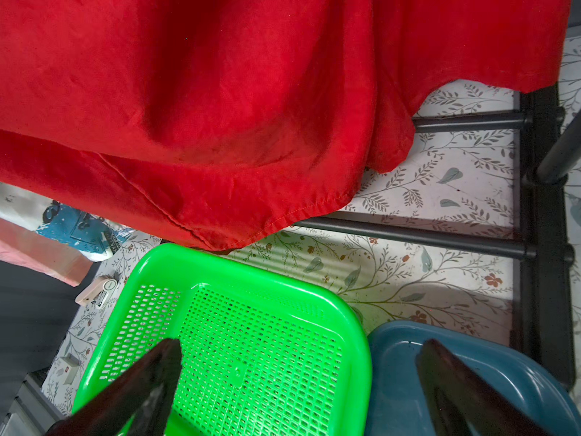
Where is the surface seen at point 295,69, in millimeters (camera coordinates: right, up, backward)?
(4, 90, -157)

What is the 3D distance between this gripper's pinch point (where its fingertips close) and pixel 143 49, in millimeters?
145

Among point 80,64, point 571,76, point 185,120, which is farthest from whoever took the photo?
point 571,76

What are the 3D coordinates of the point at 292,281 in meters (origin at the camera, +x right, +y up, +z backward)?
(0.003, -0.065, -0.272)

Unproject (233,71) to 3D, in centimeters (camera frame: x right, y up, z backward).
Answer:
(-3.4, 8.3, -14.8)

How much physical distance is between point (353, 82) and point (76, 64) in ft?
0.59

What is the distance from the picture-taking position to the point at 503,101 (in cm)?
32.4

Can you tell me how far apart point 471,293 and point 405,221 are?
0.355 feet

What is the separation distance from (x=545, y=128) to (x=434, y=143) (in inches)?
4.57

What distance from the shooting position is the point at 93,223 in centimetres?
26.3

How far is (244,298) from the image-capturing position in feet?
1.30

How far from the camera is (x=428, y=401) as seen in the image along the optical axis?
91 mm

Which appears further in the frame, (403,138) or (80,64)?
(403,138)

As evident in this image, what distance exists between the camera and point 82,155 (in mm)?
196

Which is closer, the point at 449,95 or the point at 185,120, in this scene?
the point at 185,120

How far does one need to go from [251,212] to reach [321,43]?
19.6 centimetres

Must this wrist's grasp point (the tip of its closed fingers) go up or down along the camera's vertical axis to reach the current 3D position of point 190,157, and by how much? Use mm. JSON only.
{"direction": "up", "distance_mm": 90}

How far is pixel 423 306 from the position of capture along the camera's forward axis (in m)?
0.29

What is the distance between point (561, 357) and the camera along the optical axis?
0.20m

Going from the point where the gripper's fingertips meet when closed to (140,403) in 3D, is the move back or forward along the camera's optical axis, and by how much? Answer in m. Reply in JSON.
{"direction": "back", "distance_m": 0.024}

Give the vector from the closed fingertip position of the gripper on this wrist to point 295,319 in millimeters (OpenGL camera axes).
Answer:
(3, -86, -254)

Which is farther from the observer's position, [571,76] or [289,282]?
[571,76]

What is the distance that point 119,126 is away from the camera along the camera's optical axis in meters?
0.14

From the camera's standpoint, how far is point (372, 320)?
306 mm

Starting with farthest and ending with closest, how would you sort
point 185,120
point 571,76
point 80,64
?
point 571,76 > point 185,120 > point 80,64

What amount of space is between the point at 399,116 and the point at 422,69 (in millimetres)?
59

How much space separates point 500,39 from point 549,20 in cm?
3.6
